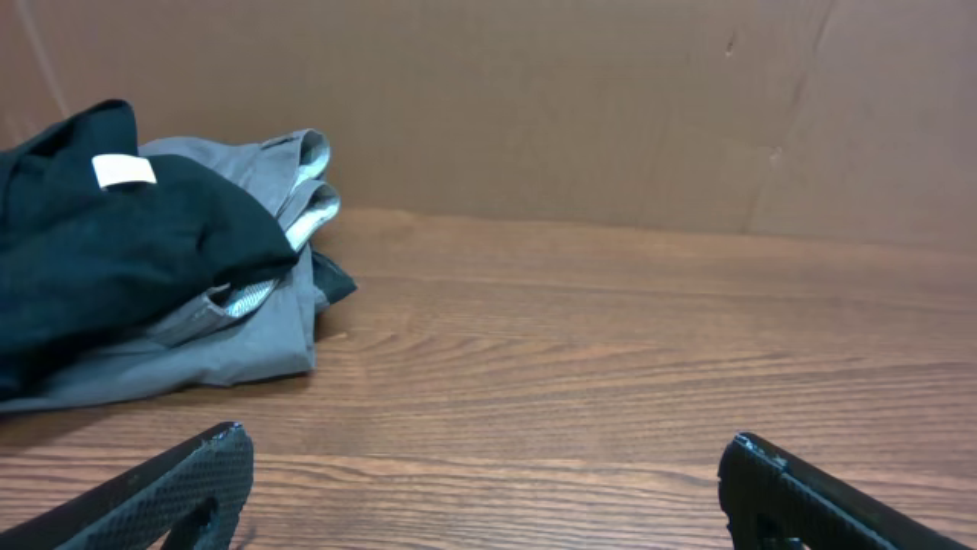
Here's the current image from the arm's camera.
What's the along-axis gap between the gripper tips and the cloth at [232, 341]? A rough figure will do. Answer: ~190 millimetres
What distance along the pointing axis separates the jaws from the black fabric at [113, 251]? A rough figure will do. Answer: ~189 millimetres
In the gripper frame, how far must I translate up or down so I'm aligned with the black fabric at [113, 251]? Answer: down by 39 millimetres
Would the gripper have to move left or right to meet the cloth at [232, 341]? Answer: left
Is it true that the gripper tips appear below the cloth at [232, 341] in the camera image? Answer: yes
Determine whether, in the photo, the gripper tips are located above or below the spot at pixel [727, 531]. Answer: above
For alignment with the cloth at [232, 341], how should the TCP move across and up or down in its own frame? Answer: left by 162 millimetres / down by 102 millimetres
